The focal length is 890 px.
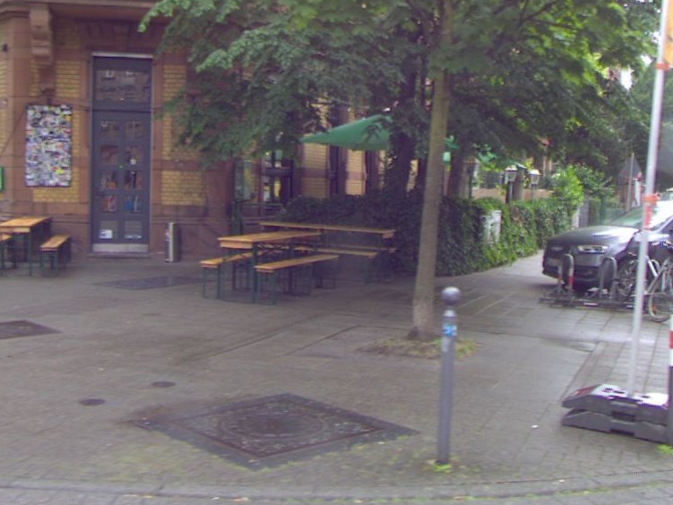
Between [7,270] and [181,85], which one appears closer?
[7,270]

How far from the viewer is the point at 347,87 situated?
35.2ft

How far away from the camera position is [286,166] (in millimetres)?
19382

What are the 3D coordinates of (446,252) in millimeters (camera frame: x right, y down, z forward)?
(1929, -19, 15839)

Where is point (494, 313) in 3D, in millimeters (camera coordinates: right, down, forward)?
(1877, 699, 10749)

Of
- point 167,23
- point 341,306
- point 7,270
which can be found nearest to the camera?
point 341,306

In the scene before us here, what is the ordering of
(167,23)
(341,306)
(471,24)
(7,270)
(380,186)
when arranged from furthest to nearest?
(380,186), (7,270), (167,23), (341,306), (471,24)

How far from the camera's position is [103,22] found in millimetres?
15628

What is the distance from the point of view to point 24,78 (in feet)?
50.9

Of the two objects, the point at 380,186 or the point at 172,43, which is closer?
the point at 172,43

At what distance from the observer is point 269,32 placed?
437 inches

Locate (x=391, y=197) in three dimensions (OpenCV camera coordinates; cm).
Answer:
(93, -91, 1539)

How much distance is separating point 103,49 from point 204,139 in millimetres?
3493

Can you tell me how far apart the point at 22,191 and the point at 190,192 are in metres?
3.00

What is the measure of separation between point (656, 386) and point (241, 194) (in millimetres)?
11957

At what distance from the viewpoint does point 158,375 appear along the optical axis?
6855mm

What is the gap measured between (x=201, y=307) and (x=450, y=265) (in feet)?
20.7

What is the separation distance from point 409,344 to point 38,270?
7.61m

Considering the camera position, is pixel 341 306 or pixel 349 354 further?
pixel 341 306

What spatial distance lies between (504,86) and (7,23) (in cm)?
875

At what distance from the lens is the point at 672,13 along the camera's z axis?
578 centimetres

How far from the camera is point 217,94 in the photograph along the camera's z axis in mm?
14120

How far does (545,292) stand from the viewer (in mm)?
12646
